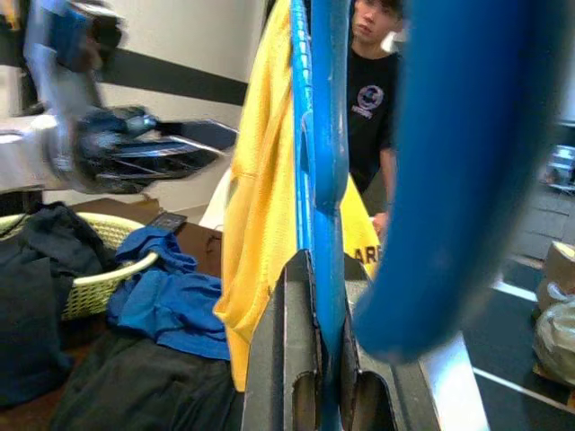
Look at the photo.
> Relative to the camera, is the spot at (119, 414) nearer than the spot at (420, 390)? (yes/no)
No
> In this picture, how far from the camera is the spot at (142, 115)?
10.4 in
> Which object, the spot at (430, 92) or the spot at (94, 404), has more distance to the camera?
The spot at (94, 404)
